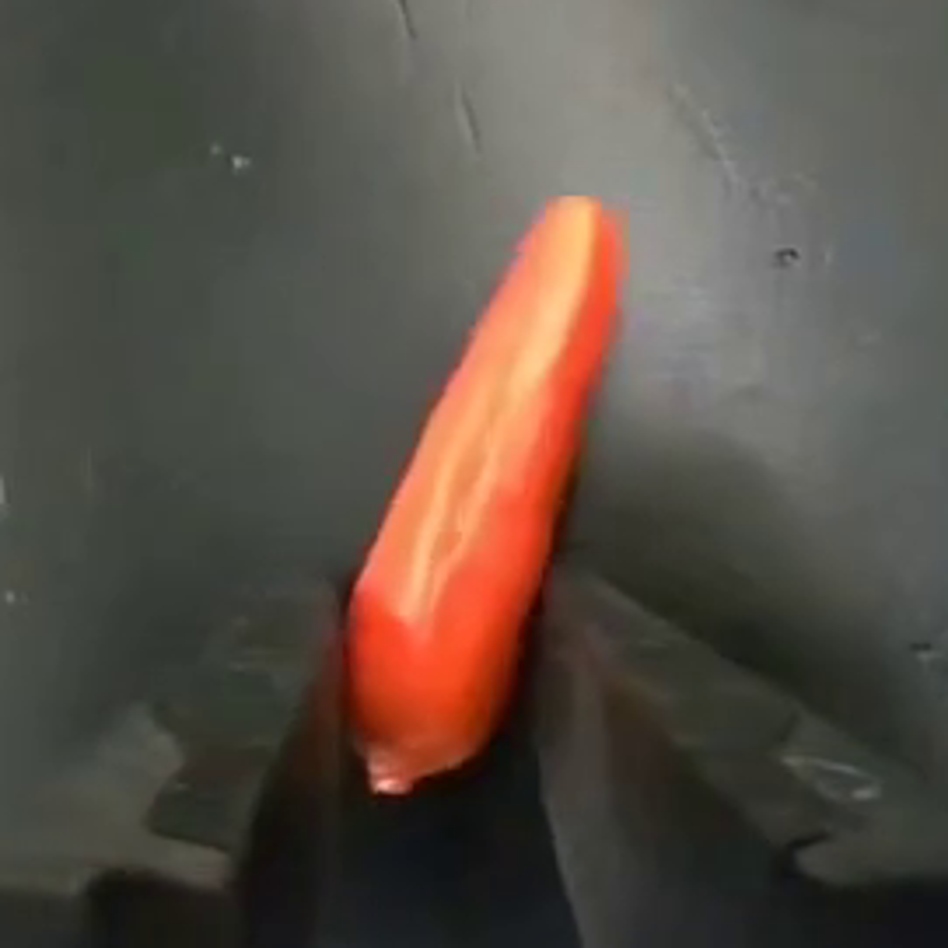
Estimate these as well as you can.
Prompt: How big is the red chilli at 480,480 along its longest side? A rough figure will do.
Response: roughly 6 cm

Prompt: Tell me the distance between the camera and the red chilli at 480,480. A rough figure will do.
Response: roughly 10 cm

